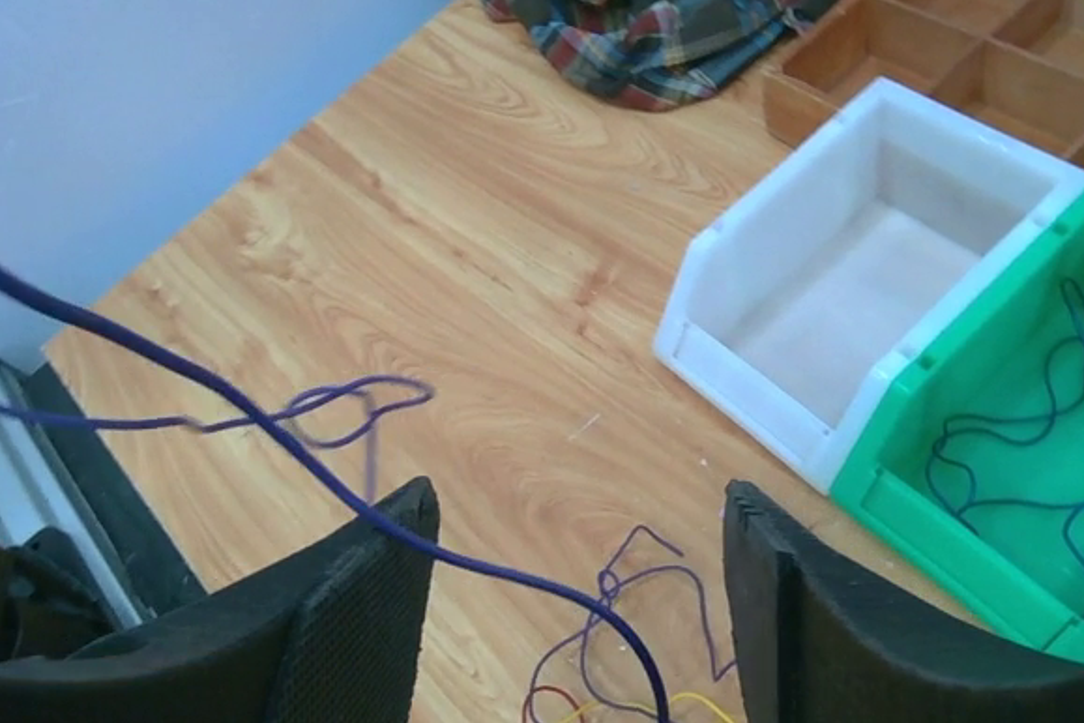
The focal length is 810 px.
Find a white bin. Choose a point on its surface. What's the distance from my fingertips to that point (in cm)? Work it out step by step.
Where the fingertips would meet: pixel (582, 502), depth ≈ 14.9 cm
White bin: pixel (850, 255), depth ≈ 46.1 cm
Forward = object depth - fingertip depth = 46.1 - 14.9 = 31.2 cm
Right of the fingertips ≈ 14.2 cm
Down from the fingertips ≈ -10.0 cm
Distance = sqrt(forward^2 + right^2 + down^2) = sqrt(31.2^2 + 14.2^2 + (-10.0)^2) = 35.7 cm
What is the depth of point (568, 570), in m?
0.412
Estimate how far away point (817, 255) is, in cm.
46.5
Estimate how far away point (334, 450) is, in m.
0.485
